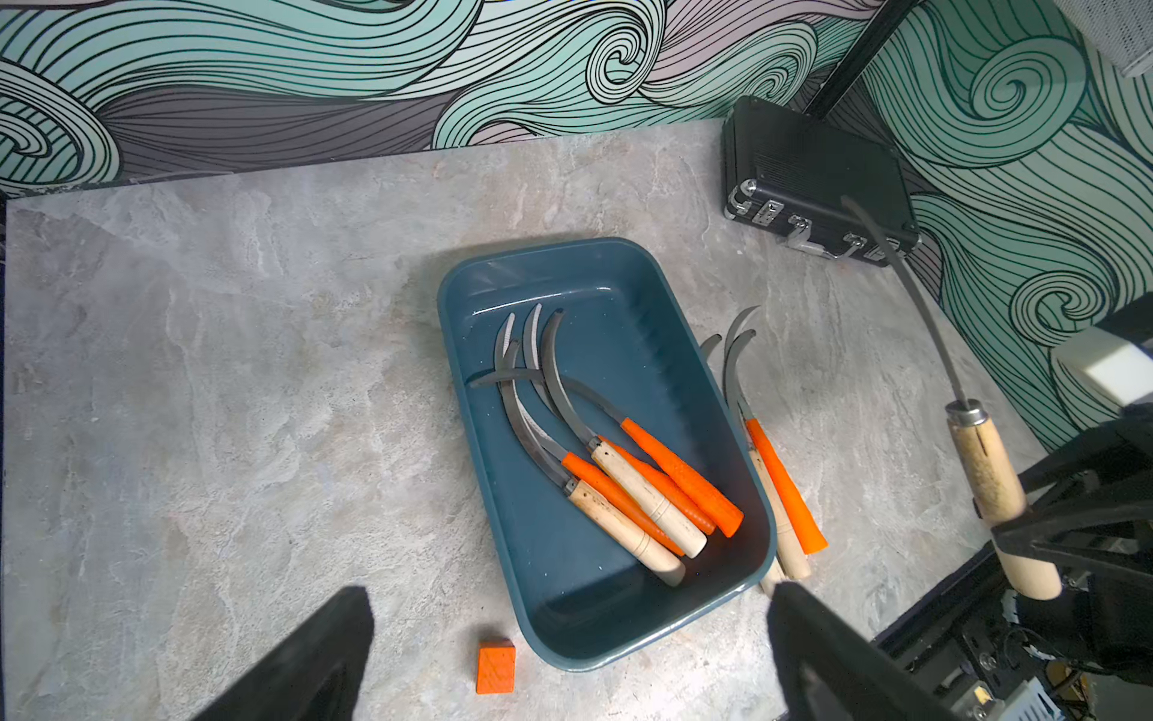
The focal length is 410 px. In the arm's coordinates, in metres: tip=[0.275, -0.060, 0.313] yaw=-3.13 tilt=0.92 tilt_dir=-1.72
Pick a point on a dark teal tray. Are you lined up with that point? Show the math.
Dark teal tray: pixel (593, 274)
Going straight down, the gripper lands at: (505, 572)
Offset right in the image ≈ 0.088 m
Offset up in the image ≈ 0.301 m
Image right, in the arm's axes = (cos(yaw), sin(yaw)) = (cos(-3.13), sin(-3.13)) = (-1.000, -0.012)
Image up, in the arm's axes = (-sin(yaw), cos(yaw)) = (0.012, -1.000)
Move = offset right × image right + offset up × image up = 0.088 × (-1.000, -0.012) + 0.301 × (0.012, -1.000) = (-0.084, -0.302) m
Target = tip + move = (0.275, -0.060) + (-0.084, -0.302) = (0.191, -0.362) m
Distance to move = √((-0.084)² + (-0.302)²) = 0.313 m
Lined up (within 0.02 m)? 0.313 ≥ 0.02, so no
